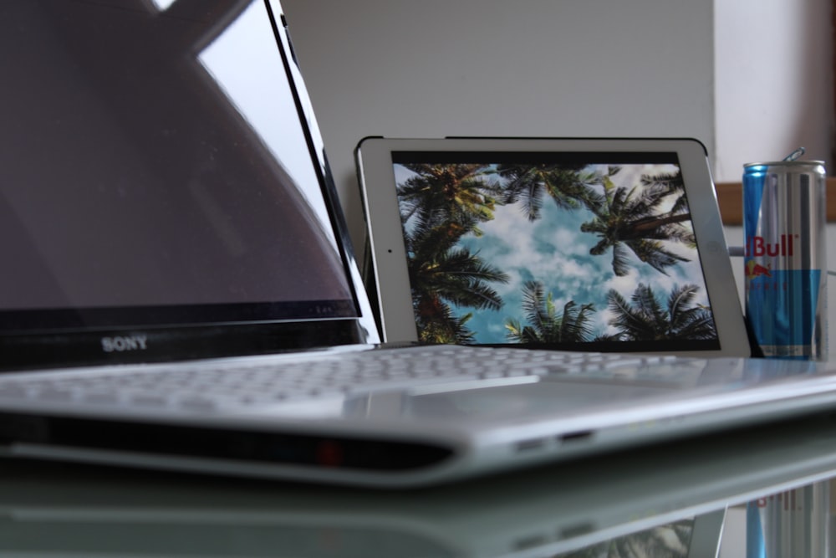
Prompt: how far away is pixel <527, 202> from the camera in this shot
(Unit: metres) Tell me briefly.
Response: Seen from the camera, pixel <527, 202> lies at a depth of 0.932 metres.

Prompt: i need the depth for the blue and silver can at <787, 258>
(Unit: metres) Tell me briefly.
Response: The z-distance from the camera to the blue and silver can at <787, 258> is 0.900 metres.

Prompt: Find the depth of the tablet bezel. (Unit: metres) Tell me briefly.
Response: In camera coordinates, the tablet bezel has a depth of 0.894 metres.

Prompt: Can you see whether pixel <477, 235> or pixel <26, 220> is farther from the camera? Tell me briefly.
Response: Between pixel <26, 220> and pixel <477, 235>, the one that lies farther from the camera is pixel <477, 235>.

